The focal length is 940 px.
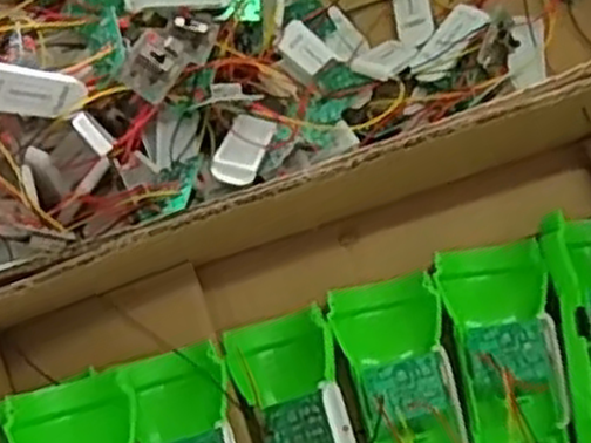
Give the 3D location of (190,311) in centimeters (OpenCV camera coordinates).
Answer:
(-5.0, 4.2, 44.8)

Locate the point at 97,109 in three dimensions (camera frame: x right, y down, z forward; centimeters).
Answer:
(-9.6, -5.5, 45.0)

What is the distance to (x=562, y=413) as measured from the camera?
1.422 feet

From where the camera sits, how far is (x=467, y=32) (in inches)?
20.06

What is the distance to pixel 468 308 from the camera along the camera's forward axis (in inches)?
17.84

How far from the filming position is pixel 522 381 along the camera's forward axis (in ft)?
1.43

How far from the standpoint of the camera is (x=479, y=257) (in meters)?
0.45

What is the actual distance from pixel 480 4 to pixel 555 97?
13.9 centimetres

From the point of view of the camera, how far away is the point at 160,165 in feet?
1.47

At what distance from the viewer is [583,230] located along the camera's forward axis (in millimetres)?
459

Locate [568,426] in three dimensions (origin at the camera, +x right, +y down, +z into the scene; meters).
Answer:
(0.121, 0.091, 0.432)

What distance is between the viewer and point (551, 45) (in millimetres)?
517

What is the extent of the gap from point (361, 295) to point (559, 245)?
0.09 m

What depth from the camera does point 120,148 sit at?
0.43m
